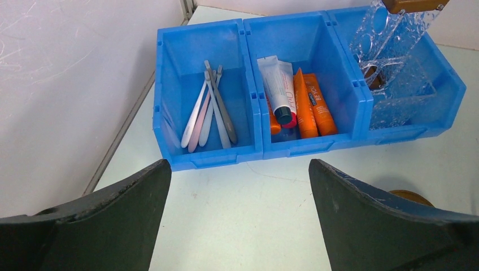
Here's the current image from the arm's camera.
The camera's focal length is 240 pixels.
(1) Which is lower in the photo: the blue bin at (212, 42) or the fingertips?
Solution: The fingertips are lower in the photo.
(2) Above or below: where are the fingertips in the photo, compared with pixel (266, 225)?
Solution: The fingertips appear above pixel (266, 225) in the photo.
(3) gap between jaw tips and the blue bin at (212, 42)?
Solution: 37.7 centimeters in a straight line.
